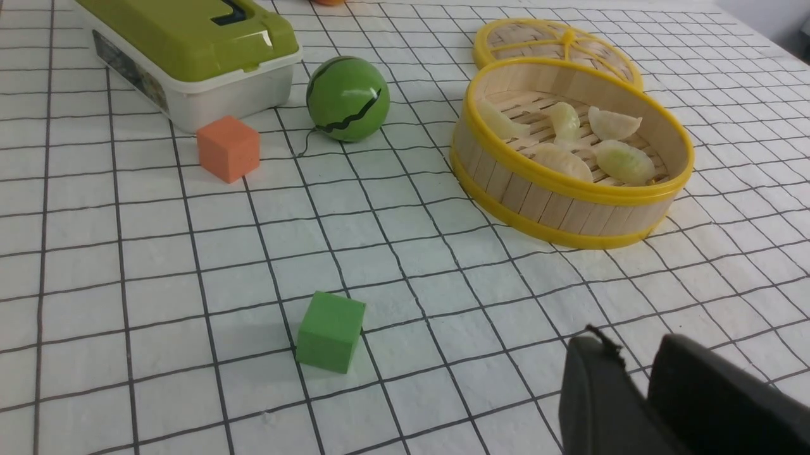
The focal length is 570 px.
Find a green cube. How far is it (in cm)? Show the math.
Position in the image: (333, 318)
Edge pixels: (320, 367), (338, 296)
Apparent span = √((338 - 320)² + (367 - 296)²) = 73 px
Real span ≈ 4.7 cm
Distance from the camera = focal length × real span / apparent span = 570 × 4.7 / 73 = 36.7 cm
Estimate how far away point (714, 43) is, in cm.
100.6
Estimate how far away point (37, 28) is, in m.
0.600
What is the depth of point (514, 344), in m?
0.422
